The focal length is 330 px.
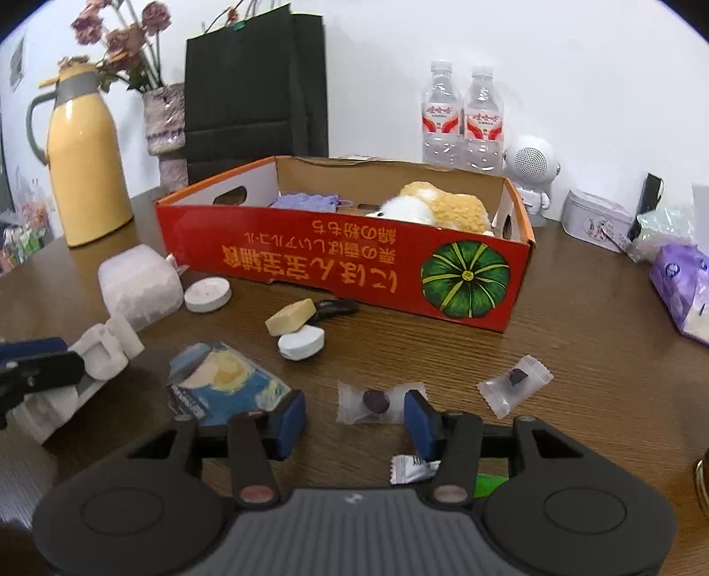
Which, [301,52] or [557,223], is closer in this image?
[301,52]

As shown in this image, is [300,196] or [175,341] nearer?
[175,341]

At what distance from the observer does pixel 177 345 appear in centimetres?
21.1

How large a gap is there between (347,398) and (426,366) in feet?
0.177

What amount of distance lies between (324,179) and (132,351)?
0.347m

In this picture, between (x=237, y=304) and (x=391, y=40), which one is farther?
(x=391, y=40)

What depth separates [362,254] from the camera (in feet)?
0.731

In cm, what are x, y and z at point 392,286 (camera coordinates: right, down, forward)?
(2.5, -2.3, 23.0)

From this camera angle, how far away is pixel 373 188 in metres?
0.413

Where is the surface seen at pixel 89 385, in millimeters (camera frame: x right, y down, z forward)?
(-151, 38, 138)

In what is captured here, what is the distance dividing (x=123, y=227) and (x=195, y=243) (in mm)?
310

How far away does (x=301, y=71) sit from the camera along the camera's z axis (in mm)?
399

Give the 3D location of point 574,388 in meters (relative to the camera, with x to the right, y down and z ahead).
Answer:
(0.141, 0.046, 0.178)

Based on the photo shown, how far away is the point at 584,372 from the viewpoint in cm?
18.9

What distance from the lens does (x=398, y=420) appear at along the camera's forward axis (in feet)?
0.546

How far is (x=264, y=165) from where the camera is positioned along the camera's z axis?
41.2cm

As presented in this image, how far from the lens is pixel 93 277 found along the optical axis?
0.987 ft

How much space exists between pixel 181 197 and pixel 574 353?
0.386 meters

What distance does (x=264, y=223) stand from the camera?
23.3 cm

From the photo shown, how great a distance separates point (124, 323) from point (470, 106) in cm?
48.6

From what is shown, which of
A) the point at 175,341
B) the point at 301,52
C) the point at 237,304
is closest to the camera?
the point at 175,341

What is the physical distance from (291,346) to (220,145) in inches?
18.56

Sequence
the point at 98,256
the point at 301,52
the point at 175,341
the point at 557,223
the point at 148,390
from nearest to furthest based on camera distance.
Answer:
the point at 148,390, the point at 175,341, the point at 98,256, the point at 301,52, the point at 557,223
